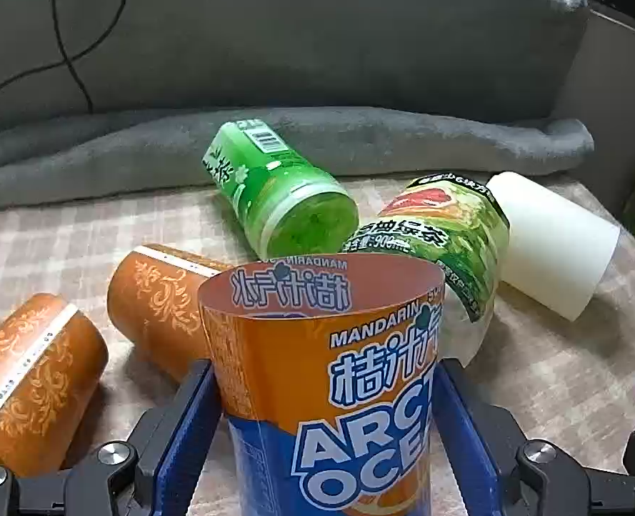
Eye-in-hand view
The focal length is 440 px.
Query: Please report the distance between the lens and the rolled grey blanket located at 192,151. I need it in cm. Leave out the unit.
Result: 31.9
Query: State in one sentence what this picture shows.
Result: A gripper's two jaws are on either side of an orange and blue printed cylinder, with bottles and other cylindrical items lying on a checked cloth behind it.
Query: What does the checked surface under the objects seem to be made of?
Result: Fabric
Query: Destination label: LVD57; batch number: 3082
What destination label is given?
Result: The destination label is LVD57.
Query: Please tell me the depth of the point located at 279,193 as seen from the camera. I need it in cm. Leave out the unit.
Result: 24.2
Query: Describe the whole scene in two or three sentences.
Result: Several cylindrical items and green-labelled bottles lie on a beige checked surface, with a grey padded roll and a grey backdrop behind them. In front, an orange and blue printed cylinder stands between two dark gripper jaws with blue inner faces. Two brown-orange patterned cylinders lie on the left and a plain white one lies on the right.
